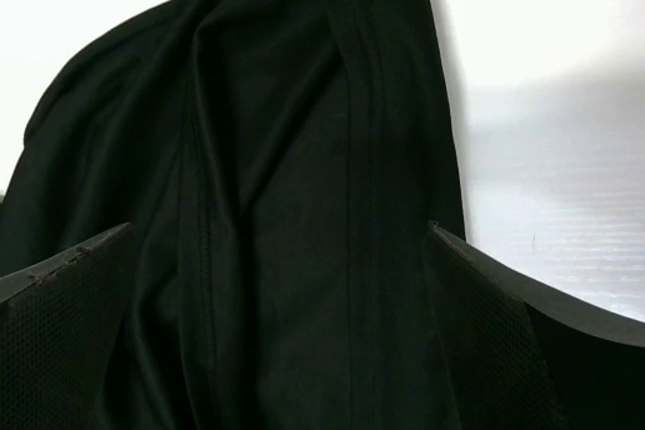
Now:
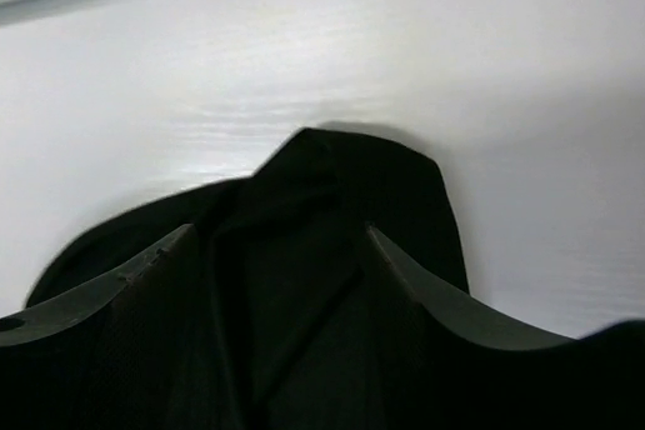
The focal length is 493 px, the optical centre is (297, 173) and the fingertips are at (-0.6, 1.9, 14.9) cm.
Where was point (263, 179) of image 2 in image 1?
out of view
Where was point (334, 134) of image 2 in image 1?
out of view
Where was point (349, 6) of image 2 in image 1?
out of view
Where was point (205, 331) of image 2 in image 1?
[192, 137]
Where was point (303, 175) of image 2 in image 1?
out of view
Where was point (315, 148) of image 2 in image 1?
out of view
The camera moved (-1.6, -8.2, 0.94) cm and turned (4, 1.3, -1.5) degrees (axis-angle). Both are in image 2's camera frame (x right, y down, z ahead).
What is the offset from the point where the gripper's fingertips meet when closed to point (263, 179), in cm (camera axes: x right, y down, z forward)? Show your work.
Same point in image 1: out of view, so can't triangulate
Estimated depth: about 22.9 cm
Right of the camera = (x - centre x) * depth / focal length = (263 - 297) * 22.9 / 493 = -1.6 cm
Down from the camera = (y - centre y) * depth / focal length = (179 - 173) * 22.9 / 493 = 0.3 cm
Offset = (right, down, depth) - fingertips = (-1.6, 0.3, 22.9) - (-0.6, 1.9, 14.9) = (-1.0, -1.6, 8.0) cm
Between the fingers? no
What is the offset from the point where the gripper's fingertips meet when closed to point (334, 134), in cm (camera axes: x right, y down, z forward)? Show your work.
Same point in image 1: out of view, so can't triangulate
Estimated depth: about 20.8 cm
Right of the camera = (x - centre x) * depth / focal length = (334 - 297) * 20.8 / 493 = 1.6 cm
Down from the camera = (y - centre y) * depth / focal length = (134 - 173) * 20.8 / 493 = -1.6 cm
Offset = (right, down, depth) - fingertips = (1.6, -1.6, 20.8) - (-0.6, 1.9, 14.9) = (2.2, -3.5, 5.9) cm
Between the fingers? no
